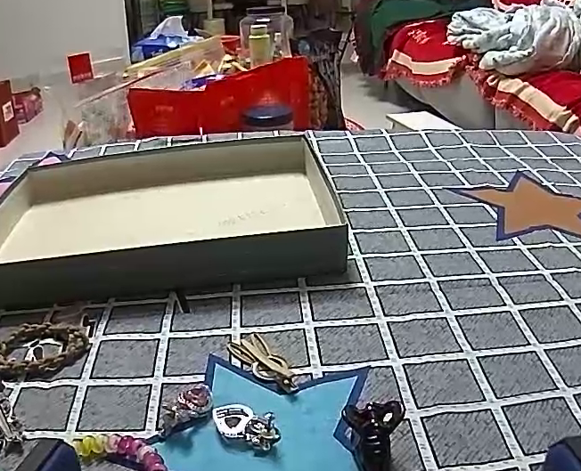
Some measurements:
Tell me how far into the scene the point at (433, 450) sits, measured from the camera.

0.231 metres

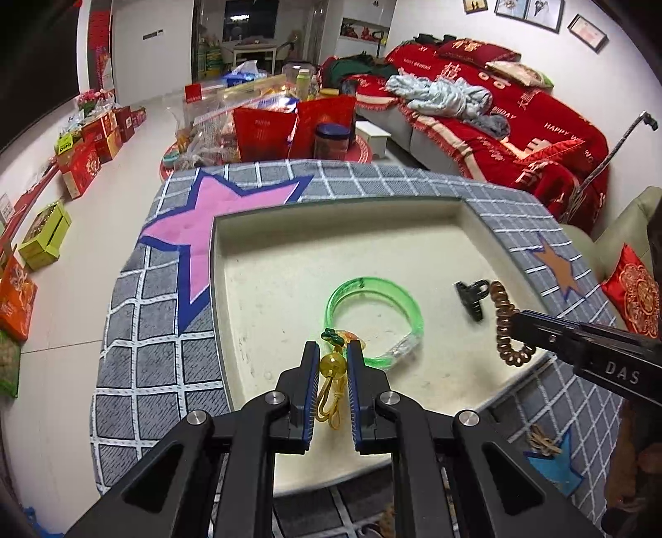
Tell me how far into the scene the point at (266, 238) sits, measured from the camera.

0.227 metres

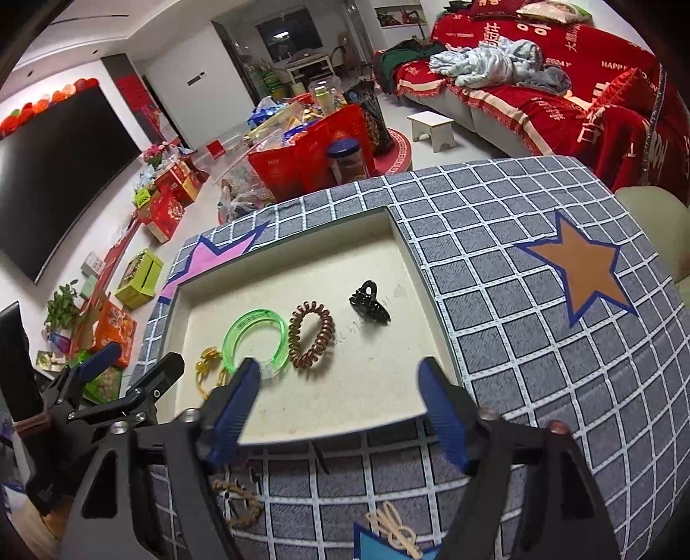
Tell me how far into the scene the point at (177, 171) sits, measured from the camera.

1.964 metres

